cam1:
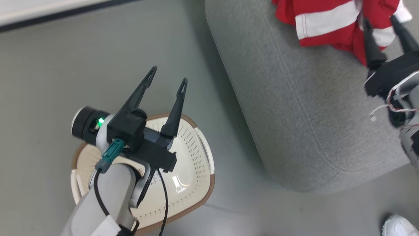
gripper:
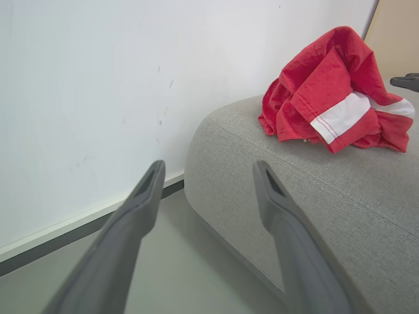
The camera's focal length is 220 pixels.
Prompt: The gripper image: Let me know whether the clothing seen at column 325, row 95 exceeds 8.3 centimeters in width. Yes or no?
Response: Yes

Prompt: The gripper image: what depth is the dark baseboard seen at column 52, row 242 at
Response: It's roughly 49.1 centimeters from the lens.

